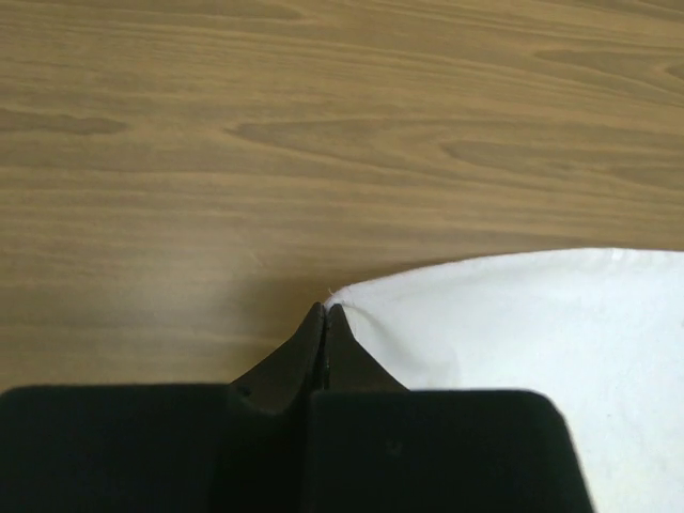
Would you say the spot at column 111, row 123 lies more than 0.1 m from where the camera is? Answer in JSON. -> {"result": true}
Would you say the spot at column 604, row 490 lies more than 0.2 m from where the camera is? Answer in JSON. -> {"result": true}
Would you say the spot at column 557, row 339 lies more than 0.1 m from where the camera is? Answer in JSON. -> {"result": true}
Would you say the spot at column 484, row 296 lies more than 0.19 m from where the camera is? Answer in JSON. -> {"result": true}
